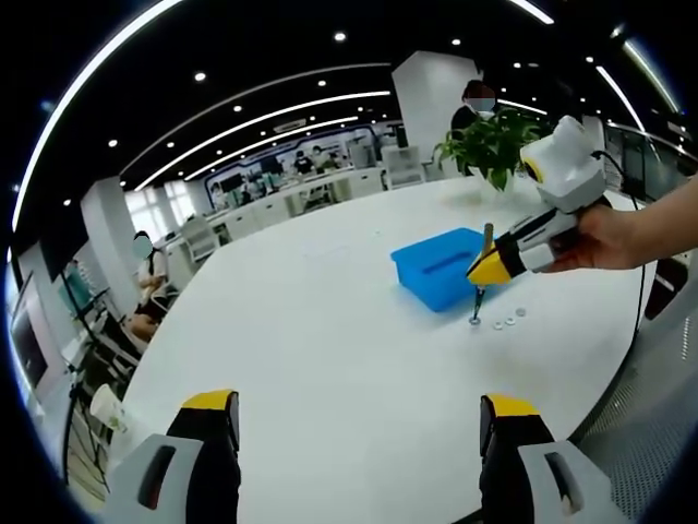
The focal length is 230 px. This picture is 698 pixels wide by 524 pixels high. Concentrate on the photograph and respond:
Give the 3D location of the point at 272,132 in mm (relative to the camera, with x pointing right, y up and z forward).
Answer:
(-2108, 3533, 4237)

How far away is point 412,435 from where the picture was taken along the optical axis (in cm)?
17.4

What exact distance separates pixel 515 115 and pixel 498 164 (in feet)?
0.612

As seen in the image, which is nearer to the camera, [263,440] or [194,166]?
[263,440]

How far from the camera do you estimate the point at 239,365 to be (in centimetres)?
29.5

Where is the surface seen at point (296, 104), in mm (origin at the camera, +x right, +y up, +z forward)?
(-1309, 3548, 3393)

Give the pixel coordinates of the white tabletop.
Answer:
(305, 328)

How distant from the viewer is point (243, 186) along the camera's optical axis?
453.8cm

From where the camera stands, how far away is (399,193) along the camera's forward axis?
100.3cm

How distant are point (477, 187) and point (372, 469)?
1.088 m

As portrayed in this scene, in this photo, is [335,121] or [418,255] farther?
[335,121]

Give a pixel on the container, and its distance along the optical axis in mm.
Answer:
(443, 269), 387 mm

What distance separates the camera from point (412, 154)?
2541 mm

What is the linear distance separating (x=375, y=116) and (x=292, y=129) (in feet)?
6.489

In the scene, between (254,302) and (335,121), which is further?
(335,121)

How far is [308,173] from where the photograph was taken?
4.684m

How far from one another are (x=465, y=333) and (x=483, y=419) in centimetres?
19.4

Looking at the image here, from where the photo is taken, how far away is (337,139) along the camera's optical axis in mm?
4580

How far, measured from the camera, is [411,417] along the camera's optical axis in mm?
190
